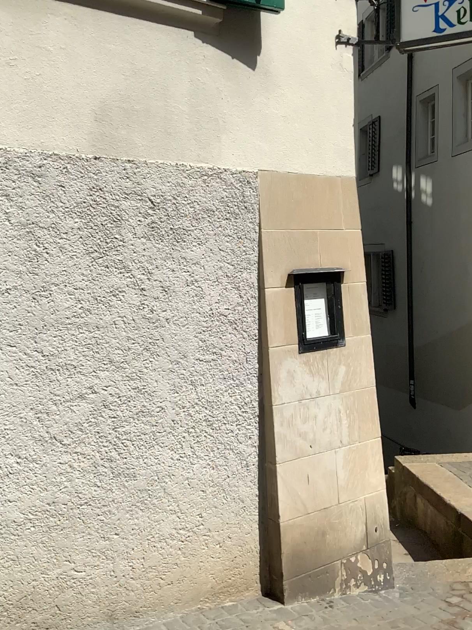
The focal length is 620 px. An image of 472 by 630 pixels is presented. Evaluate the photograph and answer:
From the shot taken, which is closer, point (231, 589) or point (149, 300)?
point (149, 300)

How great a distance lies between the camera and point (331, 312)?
11.4 feet

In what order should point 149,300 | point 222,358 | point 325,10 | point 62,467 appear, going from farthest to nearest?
point 325,10, point 222,358, point 149,300, point 62,467

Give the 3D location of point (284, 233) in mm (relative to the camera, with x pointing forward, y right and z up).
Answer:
(3248, 254, 427)

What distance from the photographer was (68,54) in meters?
2.55

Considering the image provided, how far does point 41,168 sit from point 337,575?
258 cm

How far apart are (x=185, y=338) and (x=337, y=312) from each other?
0.97 meters

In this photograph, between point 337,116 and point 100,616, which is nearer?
point 100,616

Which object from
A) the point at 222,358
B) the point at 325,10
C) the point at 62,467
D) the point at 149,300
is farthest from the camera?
the point at 325,10

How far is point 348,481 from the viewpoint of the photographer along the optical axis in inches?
138

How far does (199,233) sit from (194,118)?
0.53m

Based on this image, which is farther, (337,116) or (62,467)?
(337,116)

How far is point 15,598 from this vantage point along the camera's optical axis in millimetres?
2551

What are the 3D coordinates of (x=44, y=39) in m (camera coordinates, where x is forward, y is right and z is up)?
(2.48, -0.76, 1.09)

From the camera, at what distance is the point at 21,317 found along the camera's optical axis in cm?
250

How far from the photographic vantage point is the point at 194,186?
2.93 metres

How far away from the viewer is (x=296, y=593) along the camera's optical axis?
3.29 metres

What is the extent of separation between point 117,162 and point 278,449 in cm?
162

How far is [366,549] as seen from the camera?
11.7 ft

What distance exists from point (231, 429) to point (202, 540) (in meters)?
0.56

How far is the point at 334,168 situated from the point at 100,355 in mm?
1660

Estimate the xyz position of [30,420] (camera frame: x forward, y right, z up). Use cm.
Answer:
(255, -83, -43)

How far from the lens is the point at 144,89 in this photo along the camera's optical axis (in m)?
2.76
